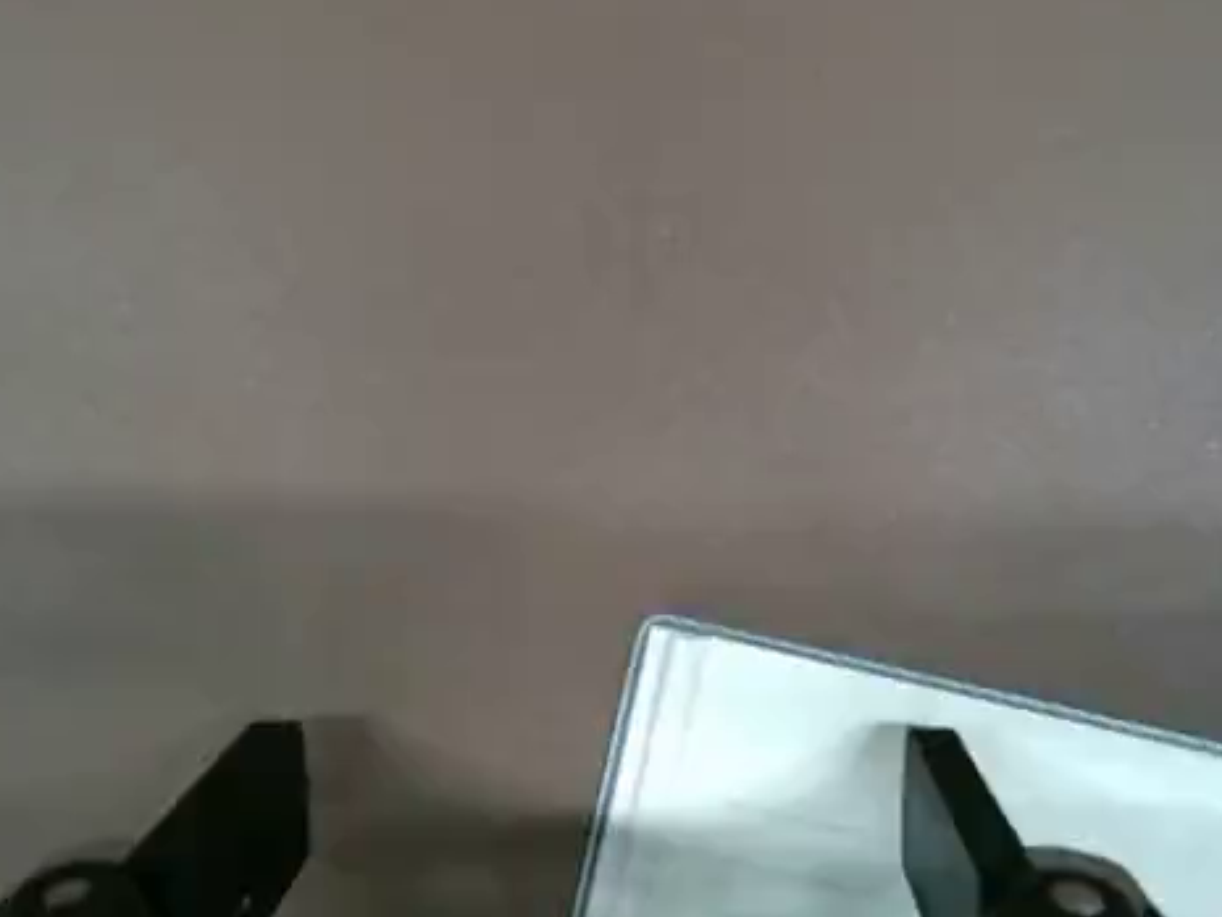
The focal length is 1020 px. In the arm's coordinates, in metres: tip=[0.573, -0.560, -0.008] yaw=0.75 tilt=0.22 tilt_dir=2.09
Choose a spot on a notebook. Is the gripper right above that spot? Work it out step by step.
Notebook: at (745, 899)
Going straight down, the gripper lands at: (610, 739)
Offset right in the image ~ 0.020 m
Offset up in the image ~ -0.020 m
Image right, in the arm's axes = (cos(yaw), sin(yaw)) = (cos(0.75), sin(0.75)) = (0.732, 0.682)
Image up, in the arm's axes = (-sin(yaw), cos(yaw)) = (-0.682, 0.732)
Move = offset right * image right + offset up * image up = 0.020 * (0.732, 0.682) + (-0.020) * (-0.682, 0.732) = (0.028, -0.001) m
Goal = tip + move = (0.573, -0.560) + (0.028, -0.001) = (0.601, -0.561) m
Distance to move = sqrt(0.028**2 + (-0.001)**2) = 0.028 m
Lined up (within 0.02 m)? 0.028 >= 0.02, so no
